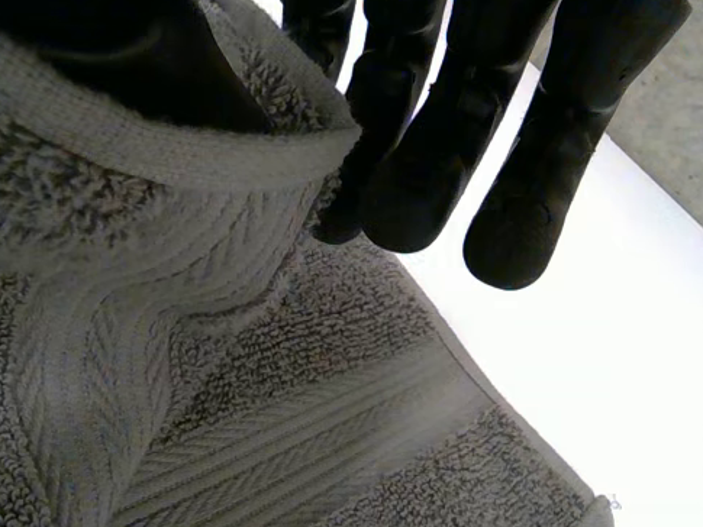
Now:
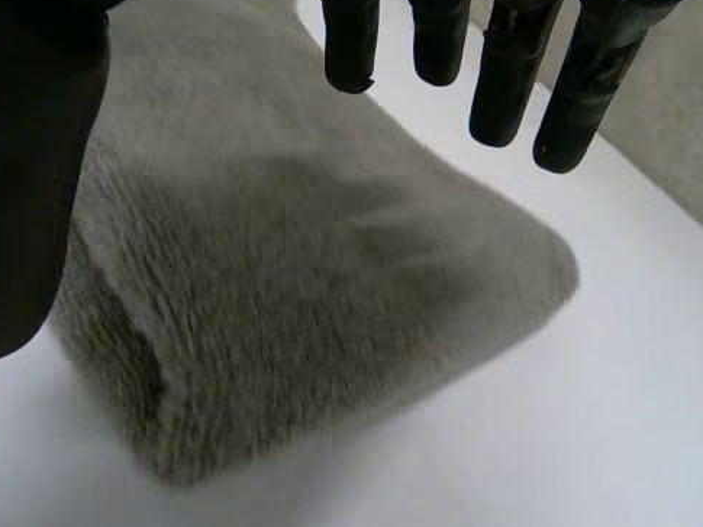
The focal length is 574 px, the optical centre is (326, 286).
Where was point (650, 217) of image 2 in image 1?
[616, 191]
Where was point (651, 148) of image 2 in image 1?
[627, 118]
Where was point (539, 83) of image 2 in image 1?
hidden
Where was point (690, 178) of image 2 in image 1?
[666, 151]
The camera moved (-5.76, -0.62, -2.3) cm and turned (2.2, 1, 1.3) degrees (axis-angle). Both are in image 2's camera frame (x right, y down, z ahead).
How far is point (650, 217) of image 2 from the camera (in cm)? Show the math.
Match in image 1: (616, 191)
Lens distortion: small
Corrected for the turn = (616, 191) rotated by (-2.2, -1, -1.3) degrees = (600, 208)
Parallax in x = 600 - 650 = -50 px
Pixels from centre = 600 - 326 = 274 px
Depth = (focal length * move right - pixels from centre * move ahead) / parallax = (574 * (-5.76) - 274 * (-2.3)) / (-50) = (-3306.24 - (-630.2)) / (-50) = -2676.04 / (-50) = 53.5 cm
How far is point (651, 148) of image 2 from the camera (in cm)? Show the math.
Match in image 1: (627, 118)
Lens distortion: small
Corrected for the turn = (627, 118) rotated by (-2.2, -1, -1.3) degrees = (608, 137)
Parallax in x = 608 - 651 = -43 px
Pixels from centre = 608 - 326 = 282 px
Depth = (focal length * move right - pixels from centre * move ahead) / parallax = (574 * (-5.76) - 282 * (-2.3)) / (-43) = (-3306.24 - (-648.6)) / (-43) = -2657.64 / (-43) = 61.8 cm
